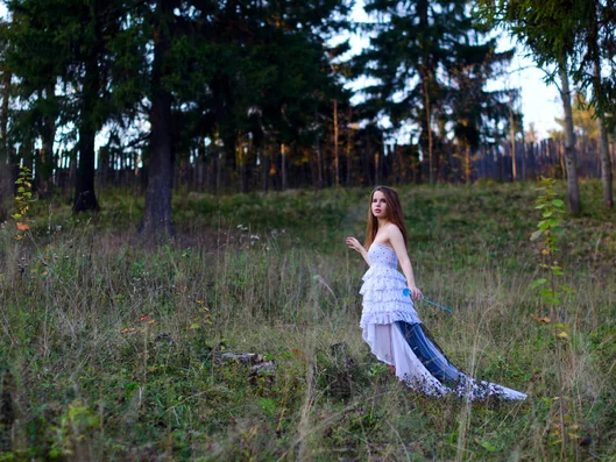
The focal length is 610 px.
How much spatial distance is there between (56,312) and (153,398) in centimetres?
180

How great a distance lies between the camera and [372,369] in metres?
4.61

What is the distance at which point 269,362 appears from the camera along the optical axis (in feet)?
15.4

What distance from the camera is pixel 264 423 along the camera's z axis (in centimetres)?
358

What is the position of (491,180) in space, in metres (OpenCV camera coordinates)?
(6.55, -1.78, 21.90)

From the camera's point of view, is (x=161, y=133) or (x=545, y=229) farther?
(x=161, y=133)

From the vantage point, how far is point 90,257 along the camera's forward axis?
718cm

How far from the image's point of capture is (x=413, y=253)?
43.1 feet

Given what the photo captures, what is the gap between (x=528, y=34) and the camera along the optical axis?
26.6ft

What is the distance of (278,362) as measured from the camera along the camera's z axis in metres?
4.73

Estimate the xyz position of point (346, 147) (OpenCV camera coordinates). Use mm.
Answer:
(1580, -3448, 25245)

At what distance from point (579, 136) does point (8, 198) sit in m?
26.0

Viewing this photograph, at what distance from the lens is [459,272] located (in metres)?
9.84

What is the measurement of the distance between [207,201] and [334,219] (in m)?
3.70

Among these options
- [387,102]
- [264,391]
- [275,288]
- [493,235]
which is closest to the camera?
[264,391]

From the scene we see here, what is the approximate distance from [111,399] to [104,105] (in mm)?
9560

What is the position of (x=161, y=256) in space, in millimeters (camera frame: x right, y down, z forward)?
(-1863, 325, 7777)

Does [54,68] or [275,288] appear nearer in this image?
[275,288]

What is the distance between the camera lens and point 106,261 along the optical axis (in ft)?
23.8

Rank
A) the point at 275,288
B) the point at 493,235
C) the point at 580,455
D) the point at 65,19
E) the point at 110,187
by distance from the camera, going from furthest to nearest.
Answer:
the point at 110,187 → the point at 493,235 → the point at 65,19 → the point at 275,288 → the point at 580,455

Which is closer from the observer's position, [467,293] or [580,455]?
[580,455]

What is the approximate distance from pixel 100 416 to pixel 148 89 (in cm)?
1008

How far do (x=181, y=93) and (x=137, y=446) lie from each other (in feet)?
32.7
